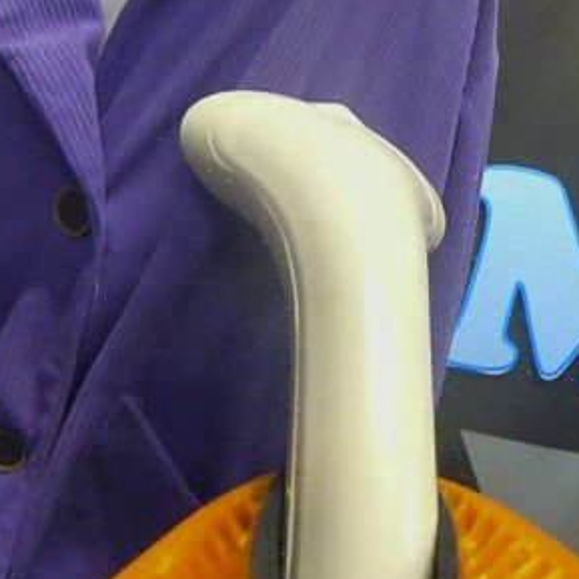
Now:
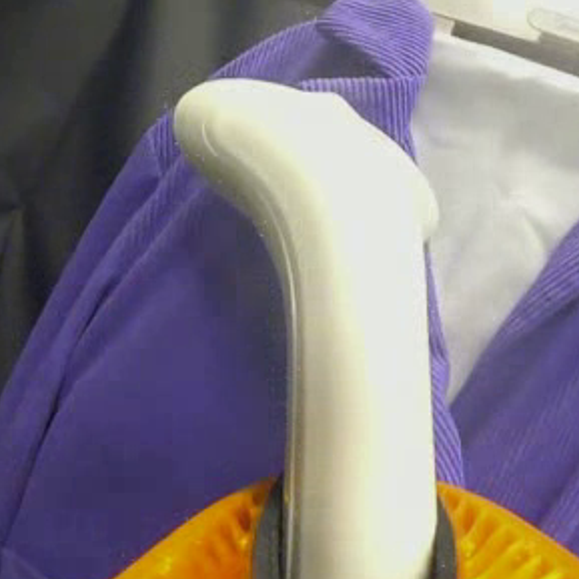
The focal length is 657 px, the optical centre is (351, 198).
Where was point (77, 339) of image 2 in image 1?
out of view
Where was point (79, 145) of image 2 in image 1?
out of view
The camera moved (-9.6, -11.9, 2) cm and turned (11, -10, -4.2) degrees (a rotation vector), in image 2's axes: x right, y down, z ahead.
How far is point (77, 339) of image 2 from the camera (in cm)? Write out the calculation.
In image 1: out of view, so can't triangulate
Depth ≈ 28.1 cm
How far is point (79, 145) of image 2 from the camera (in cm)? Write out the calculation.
In image 1: out of view, so can't triangulate
Depth ≈ 86.6 cm
